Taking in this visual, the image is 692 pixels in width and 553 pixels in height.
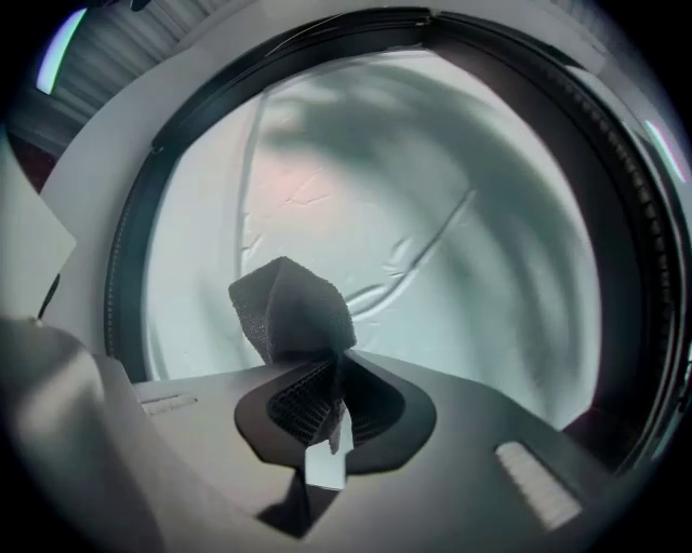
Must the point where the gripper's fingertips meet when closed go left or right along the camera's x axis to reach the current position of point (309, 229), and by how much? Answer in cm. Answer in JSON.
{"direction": "left", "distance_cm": 2.3}

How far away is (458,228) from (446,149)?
3.34 inches

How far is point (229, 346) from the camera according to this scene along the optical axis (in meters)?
0.139

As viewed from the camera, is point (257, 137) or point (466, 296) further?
point (257, 137)

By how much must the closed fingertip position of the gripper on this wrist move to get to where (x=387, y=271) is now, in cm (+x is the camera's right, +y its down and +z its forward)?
(3.8, -5.4, 0.8)

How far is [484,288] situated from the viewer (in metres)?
0.095

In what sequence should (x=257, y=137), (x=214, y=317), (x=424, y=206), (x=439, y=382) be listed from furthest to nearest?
1. (x=257, y=137)
2. (x=214, y=317)
3. (x=424, y=206)
4. (x=439, y=382)

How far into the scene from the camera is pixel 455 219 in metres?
0.107

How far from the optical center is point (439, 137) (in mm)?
121

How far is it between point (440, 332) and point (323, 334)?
3.10 inches

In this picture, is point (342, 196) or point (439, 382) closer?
point (439, 382)

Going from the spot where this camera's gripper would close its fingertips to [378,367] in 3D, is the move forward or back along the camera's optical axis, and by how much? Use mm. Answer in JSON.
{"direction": "back", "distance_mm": 28}

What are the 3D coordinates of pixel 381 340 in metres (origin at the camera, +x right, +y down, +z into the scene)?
(0.026, 0.047, 0.107)

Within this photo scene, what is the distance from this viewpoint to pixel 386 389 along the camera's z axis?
6.5cm

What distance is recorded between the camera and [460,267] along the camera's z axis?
0.102 meters

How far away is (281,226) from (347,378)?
5.42 inches

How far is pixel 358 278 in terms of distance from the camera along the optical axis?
4.68 inches

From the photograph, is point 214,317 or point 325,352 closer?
point 325,352

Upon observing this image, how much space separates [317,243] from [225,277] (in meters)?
0.113

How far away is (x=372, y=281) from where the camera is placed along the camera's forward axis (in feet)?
0.381

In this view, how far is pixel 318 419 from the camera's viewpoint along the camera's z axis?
79 mm

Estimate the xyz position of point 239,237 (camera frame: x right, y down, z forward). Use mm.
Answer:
(-114, -40, 159)

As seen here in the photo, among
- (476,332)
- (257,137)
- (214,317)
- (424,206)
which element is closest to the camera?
(476,332)

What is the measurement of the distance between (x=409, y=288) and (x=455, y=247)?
4.7 cm

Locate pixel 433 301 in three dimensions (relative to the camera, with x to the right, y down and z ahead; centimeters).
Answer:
(6.1, 2.0, 10.3)

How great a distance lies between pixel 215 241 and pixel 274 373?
18.4cm

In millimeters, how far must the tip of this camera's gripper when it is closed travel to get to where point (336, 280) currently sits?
50
